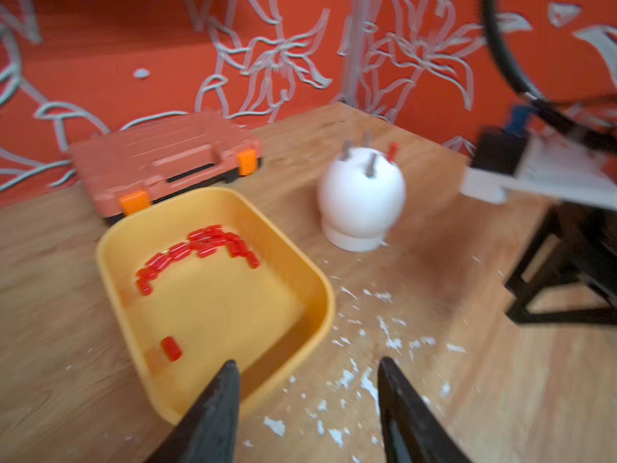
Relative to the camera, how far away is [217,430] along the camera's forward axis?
0.078 metres

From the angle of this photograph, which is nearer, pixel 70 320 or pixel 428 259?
pixel 70 320

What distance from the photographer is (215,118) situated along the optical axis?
53.4 centimetres

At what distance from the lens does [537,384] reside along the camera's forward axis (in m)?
0.269

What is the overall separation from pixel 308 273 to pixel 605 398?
0.314 metres

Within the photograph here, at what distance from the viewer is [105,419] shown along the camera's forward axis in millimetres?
227

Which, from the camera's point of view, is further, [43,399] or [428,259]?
[428,259]

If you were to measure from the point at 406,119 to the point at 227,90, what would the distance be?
512mm

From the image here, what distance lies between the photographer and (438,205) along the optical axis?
466mm

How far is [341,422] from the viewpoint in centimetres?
23.6

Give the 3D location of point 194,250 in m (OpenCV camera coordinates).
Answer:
(-0.158, 0.024, 0.357)

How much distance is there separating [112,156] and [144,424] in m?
0.366

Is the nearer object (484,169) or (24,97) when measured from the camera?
(484,169)

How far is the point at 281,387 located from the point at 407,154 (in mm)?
520

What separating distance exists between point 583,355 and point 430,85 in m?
0.629

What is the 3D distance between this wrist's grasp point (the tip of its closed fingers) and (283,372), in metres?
0.118

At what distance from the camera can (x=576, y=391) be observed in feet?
0.876

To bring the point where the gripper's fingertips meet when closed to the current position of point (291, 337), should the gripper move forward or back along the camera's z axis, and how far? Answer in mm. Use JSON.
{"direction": "forward", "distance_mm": 186}

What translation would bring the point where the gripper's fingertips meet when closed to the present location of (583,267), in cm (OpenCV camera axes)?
(18.4, -2.5, 7.9)

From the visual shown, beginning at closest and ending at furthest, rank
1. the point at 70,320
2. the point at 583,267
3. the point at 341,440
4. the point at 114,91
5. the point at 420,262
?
the point at 583,267 < the point at 341,440 < the point at 70,320 < the point at 420,262 < the point at 114,91

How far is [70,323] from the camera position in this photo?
0.281 m

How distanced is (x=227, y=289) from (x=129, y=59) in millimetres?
428

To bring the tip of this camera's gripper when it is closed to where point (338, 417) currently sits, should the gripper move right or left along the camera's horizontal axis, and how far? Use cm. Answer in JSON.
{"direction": "right", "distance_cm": 2.8}

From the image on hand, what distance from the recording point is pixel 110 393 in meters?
0.240

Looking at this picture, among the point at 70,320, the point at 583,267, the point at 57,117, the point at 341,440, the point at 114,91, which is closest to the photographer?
the point at 583,267

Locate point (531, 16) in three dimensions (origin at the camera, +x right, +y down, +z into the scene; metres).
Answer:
(0.436, -0.393, 0.500)

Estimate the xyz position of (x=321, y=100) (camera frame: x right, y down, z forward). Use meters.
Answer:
(0.042, -0.395, 0.820)
